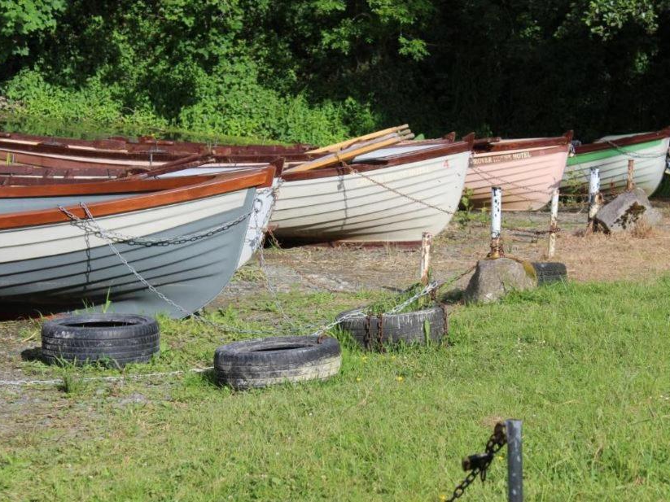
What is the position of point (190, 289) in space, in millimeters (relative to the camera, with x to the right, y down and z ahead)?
(-1237, 327, 14896)

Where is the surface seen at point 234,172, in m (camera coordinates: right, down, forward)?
(-0.87, -0.68, 15.10)

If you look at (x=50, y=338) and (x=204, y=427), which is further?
(x=50, y=338)

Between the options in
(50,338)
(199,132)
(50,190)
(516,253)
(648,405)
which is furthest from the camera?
(199,132)

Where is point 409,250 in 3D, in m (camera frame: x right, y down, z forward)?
(0.96, -0.01, 22.42)

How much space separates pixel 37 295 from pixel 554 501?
7.54 m

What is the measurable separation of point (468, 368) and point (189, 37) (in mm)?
33424

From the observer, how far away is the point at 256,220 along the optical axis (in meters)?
17.1

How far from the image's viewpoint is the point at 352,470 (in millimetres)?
8281

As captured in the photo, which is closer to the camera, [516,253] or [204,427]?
[204,427]

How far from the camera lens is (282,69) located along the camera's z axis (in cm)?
4452

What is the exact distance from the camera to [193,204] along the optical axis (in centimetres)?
1418

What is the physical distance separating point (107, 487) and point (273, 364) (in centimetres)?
276

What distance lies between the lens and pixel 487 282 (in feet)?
48.9

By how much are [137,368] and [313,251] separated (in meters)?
10.2

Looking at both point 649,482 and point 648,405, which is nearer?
point 649,482

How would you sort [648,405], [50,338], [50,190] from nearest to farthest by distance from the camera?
[648,405] → [50,338] → [50,190]

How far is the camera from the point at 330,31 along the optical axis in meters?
43.2

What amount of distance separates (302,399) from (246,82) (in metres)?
33.7

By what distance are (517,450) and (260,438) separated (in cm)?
358

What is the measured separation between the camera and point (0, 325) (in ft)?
47.8

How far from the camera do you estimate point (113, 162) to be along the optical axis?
75.5ft

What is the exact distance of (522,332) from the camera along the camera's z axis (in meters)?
12.7
